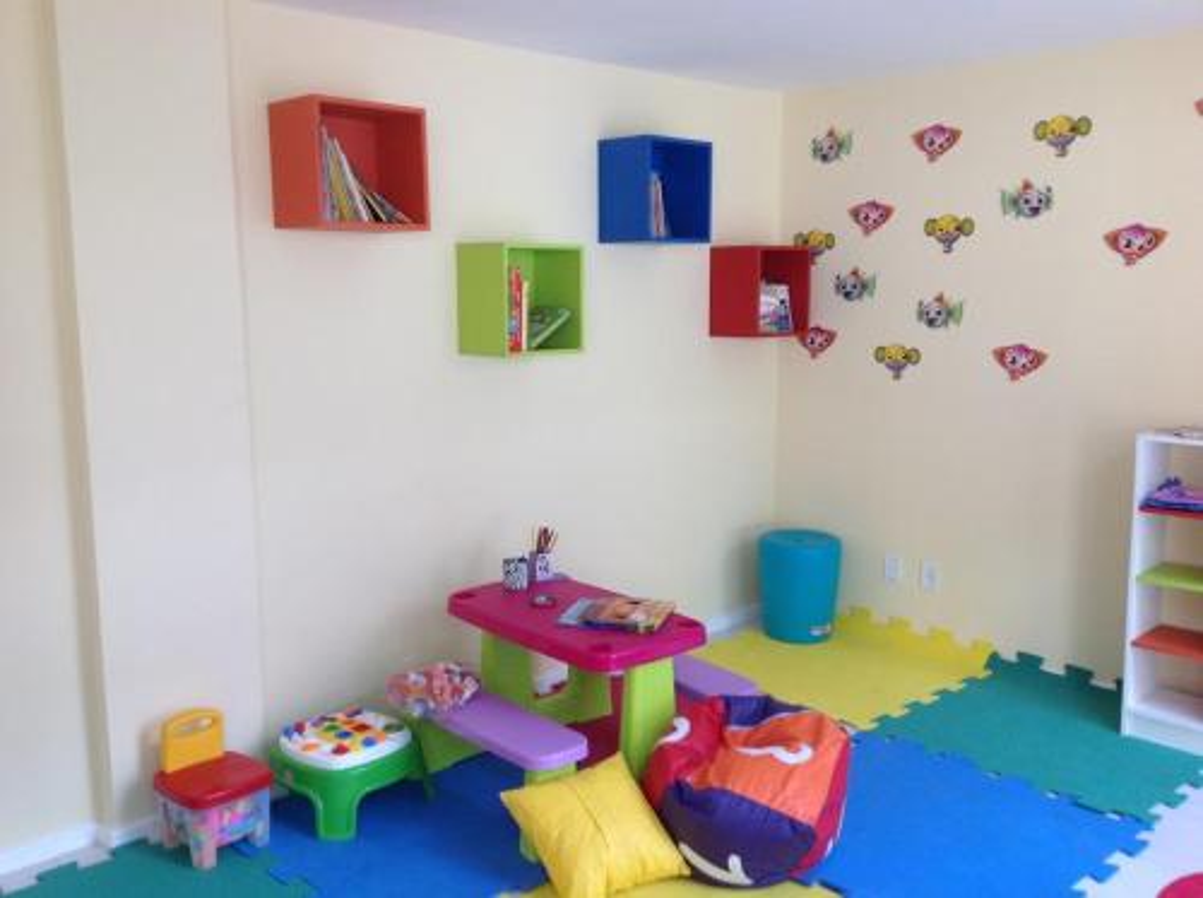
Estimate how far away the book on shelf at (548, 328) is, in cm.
383.6
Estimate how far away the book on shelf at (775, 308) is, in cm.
459.8
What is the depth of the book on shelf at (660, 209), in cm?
410.7
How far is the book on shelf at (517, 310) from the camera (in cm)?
363.5
